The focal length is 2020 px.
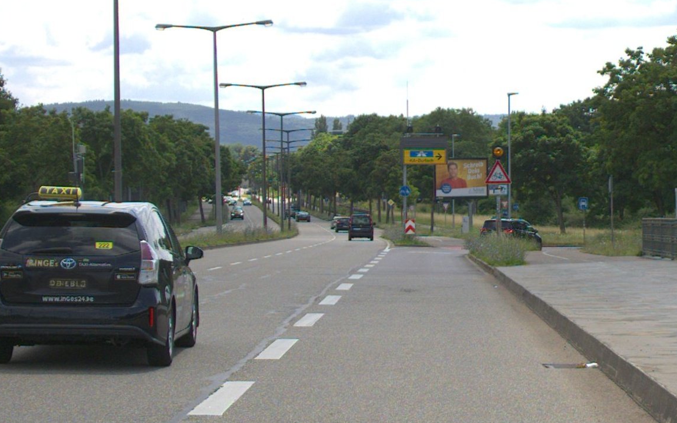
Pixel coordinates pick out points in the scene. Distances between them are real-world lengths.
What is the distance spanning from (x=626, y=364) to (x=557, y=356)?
1714 millimetres

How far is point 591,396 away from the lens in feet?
52.0

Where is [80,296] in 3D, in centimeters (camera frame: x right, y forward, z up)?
(-225, 1771, -74)

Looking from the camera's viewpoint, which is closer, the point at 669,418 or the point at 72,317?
the point at 669,418

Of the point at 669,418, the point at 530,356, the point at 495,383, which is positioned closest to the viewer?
the point at 669,418

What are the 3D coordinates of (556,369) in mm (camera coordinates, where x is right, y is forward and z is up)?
(2006, 18521, -1447)

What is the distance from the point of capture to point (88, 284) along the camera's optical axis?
1773cm

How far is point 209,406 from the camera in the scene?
14.8 m

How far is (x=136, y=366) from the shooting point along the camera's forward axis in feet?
60.1

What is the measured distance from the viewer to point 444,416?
14221mm

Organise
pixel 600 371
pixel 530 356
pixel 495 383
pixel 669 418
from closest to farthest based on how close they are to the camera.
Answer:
pixel 669 418 < pixel 495 383 < pixel 600 371 < pixel 530 356

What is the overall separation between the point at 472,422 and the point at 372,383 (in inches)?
114

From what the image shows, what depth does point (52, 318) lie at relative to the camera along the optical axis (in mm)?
17701

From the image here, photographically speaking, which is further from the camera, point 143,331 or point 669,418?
point 143,331

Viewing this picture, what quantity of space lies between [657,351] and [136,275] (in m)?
4.65

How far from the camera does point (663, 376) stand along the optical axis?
15.9m

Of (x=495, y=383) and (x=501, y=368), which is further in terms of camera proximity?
(x=501, y=368)

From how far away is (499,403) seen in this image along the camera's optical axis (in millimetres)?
15201

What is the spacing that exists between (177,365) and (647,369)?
4510 mm

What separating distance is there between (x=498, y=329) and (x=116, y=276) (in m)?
7.52

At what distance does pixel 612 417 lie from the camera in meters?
14.3

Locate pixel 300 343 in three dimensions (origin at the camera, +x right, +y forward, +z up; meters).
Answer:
(-0.41, 21.39, -1.40)

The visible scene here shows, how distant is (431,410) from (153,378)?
3311 millimetres
